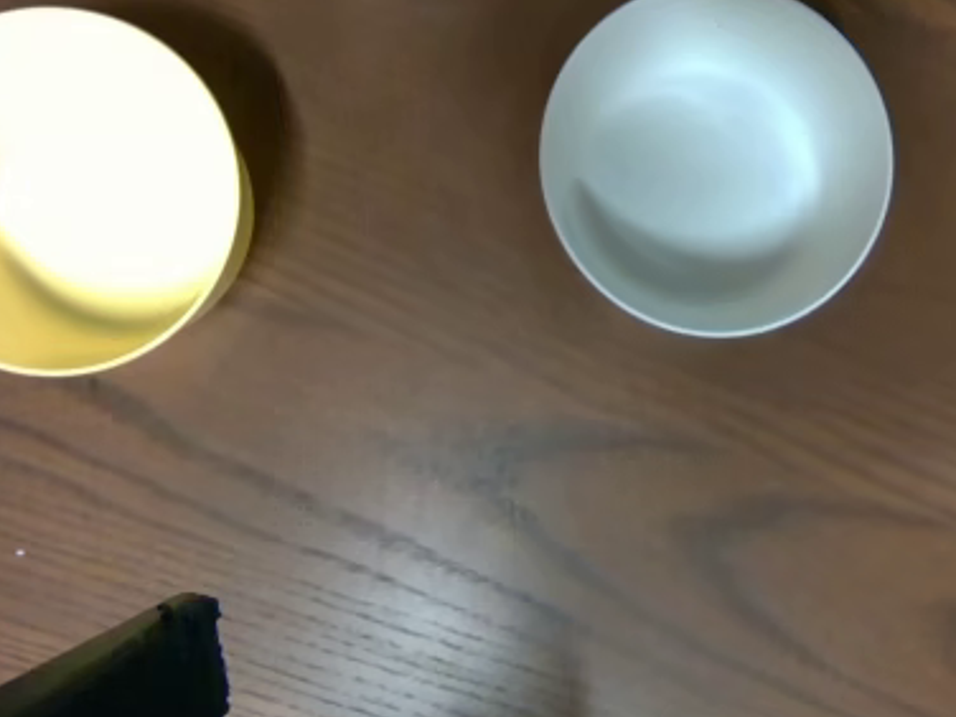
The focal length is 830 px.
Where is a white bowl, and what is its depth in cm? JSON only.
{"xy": [715, 153], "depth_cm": 32.0}
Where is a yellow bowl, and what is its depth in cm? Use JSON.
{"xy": [54, 186], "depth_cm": 30.4}
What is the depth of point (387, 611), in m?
0.316
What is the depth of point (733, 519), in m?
0.323
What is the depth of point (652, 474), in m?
0.321
